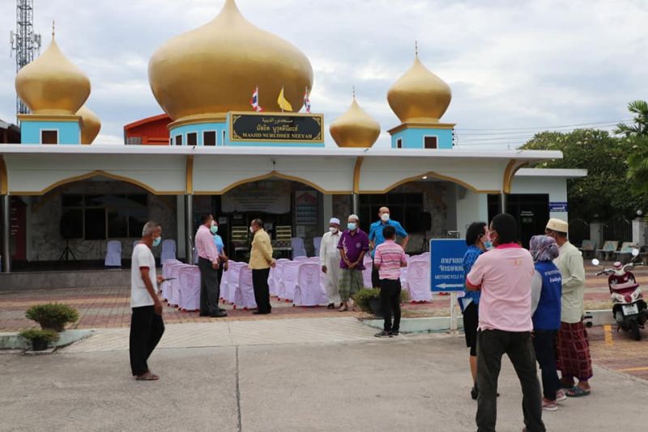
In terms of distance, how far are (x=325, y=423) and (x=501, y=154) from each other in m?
16.1

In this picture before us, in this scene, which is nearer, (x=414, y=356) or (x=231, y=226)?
(x=414, y=356)

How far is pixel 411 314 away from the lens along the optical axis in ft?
34.6

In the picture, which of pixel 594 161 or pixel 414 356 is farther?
pixel 594 161

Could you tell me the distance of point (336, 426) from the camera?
4.86 m

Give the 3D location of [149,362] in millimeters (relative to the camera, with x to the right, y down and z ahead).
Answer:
(-1839, 1541, 7219)

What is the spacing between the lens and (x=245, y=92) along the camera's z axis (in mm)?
22938

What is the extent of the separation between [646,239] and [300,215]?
1227 centimetres

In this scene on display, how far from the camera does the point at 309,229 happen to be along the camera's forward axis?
2330 cm

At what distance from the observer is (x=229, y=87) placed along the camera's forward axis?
22766 mm

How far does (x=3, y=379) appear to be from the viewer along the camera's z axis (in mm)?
6578

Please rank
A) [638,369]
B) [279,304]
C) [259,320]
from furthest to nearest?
[279,304]
[259,320]
[638,369]

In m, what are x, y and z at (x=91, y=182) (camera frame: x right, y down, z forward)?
(-7.57, -1.09, 22.27)

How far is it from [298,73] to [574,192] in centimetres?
1362

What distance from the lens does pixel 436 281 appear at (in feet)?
28.0

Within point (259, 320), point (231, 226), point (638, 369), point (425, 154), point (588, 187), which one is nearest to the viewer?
point (638, 369)

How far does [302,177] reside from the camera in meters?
19.3

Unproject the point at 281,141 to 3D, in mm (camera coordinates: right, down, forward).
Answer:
(-1221, -2128, 19672)

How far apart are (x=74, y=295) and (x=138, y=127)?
1885cm

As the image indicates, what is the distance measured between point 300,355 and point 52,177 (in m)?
12.6

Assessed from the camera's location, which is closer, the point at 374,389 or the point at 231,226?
the point at 374,389

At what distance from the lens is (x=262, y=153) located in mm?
17875

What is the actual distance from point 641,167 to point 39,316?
34.6 ft
